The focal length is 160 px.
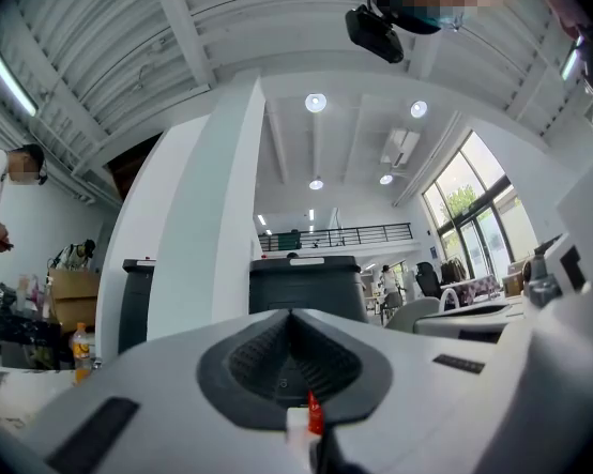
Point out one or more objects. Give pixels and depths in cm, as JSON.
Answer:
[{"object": "black cabinet", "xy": [303, 287], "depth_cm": 60.8}]

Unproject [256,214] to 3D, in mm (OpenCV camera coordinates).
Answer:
(-1684, -946, 6594)

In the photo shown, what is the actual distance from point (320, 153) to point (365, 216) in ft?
10.537

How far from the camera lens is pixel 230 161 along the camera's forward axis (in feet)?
1.546

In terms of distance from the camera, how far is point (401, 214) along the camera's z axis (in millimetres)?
6624

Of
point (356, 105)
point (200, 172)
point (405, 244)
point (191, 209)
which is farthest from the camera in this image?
point (405, 244)

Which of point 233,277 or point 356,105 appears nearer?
point 233,277

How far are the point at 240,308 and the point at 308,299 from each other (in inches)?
10.15

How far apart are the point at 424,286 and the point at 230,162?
256.0 cm

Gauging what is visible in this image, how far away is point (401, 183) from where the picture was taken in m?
6.360

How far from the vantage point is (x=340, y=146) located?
5.134 meters

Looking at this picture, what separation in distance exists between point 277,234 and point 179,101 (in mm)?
5624

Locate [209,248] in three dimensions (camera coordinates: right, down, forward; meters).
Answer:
(-0.211, 0.030, 0.360)

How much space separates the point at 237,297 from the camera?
440mm

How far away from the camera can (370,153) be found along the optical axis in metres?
5.339

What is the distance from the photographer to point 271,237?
643.8 cm

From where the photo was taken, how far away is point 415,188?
5.840 m

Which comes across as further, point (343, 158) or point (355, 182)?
point (355, 182)
